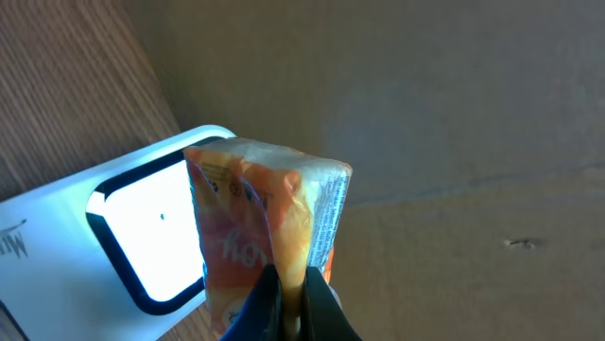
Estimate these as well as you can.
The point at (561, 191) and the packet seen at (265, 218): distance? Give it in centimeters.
17.5 centimeters.
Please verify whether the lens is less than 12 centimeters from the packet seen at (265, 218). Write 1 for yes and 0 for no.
1
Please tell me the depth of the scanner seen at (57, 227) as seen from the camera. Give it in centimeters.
13.1 centimeters.
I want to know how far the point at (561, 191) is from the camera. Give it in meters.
0.168 meters.
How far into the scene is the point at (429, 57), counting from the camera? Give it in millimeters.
176 millimeters.
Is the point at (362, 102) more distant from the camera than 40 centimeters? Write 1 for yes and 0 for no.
0
